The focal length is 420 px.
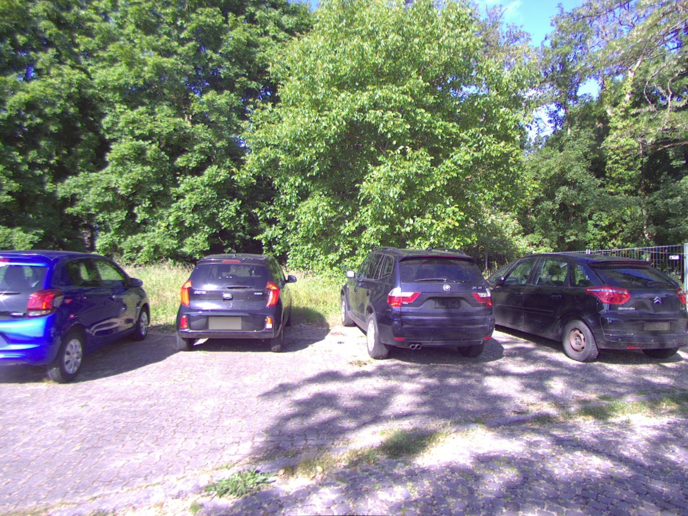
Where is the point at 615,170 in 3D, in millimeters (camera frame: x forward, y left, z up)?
(27155, -17504, 5389)

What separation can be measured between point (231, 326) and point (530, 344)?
17.2 feet

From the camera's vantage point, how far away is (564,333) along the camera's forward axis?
6.83 metres

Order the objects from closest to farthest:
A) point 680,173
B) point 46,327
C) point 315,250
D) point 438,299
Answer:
point 46,327, point 438,299, point 315,250, point 680,173

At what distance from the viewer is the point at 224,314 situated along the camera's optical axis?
6169 millimetres

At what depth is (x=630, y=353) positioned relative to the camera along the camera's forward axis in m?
6.93

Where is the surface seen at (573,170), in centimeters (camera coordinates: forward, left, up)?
(2463, -1343, 494)

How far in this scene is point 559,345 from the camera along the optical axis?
7.52 m

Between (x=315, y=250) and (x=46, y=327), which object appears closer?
(x=46, y=327)

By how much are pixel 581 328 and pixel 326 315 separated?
509cm

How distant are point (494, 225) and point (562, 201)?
9.85 metres

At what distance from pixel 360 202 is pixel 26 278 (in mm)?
11262

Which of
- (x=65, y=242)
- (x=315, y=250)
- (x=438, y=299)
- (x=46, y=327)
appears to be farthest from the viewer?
(x=65, y=242)

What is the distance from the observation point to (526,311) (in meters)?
7.75

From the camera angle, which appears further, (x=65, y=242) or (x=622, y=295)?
(x=65, y=242)

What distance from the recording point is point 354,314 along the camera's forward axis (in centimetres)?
814

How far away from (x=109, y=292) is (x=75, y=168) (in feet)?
50.6

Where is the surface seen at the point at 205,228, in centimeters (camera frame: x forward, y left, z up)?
(1708, 555, 115)

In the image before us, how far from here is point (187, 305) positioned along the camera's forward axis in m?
6.34

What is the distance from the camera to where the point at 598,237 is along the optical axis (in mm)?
29384

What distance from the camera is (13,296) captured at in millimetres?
4589

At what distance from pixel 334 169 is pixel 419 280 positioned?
32.6 ft

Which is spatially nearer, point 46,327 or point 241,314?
point 46,327
